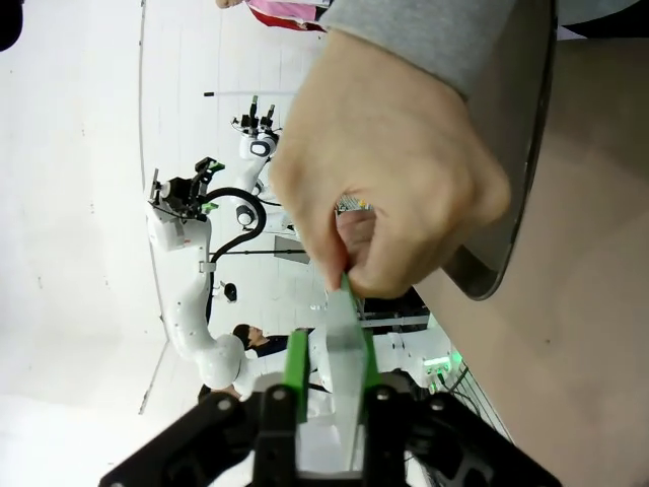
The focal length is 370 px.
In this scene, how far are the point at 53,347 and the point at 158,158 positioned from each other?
8.108ft

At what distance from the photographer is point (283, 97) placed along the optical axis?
294.0 centimetres

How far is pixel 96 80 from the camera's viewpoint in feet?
8.405

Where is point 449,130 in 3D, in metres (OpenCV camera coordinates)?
(0.051, -0.049, 0.135)

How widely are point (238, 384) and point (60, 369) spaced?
329.0 centimetres

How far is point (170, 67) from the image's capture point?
266.1 cm

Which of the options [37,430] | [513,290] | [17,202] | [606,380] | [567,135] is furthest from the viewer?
[17,202]

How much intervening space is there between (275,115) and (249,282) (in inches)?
63.33

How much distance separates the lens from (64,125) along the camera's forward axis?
2648mm

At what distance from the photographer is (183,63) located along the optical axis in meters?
2.664

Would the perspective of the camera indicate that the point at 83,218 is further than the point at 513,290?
Yes

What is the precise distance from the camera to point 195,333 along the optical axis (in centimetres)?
93.2

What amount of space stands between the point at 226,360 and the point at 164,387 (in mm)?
2640

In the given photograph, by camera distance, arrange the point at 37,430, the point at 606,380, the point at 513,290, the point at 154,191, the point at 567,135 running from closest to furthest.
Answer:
1. the point at 606,380
2. the point at 567,135
3. the point at 513,290
4. the point at 154,191
5. the point at 37,430

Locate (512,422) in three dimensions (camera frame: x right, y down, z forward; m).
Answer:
(0.311, 0.280, 0.499)

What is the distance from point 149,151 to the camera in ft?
9.552

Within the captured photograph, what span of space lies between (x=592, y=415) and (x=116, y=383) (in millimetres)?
3690

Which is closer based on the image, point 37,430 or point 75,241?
point 37,430

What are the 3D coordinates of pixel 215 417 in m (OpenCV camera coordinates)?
(-0.030, 0.046, 0.092)

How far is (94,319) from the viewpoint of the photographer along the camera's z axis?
11.238 ft

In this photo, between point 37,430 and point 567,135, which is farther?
point 37,430

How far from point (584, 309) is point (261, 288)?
334.4 cm

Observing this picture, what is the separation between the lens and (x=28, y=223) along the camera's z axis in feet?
9.551
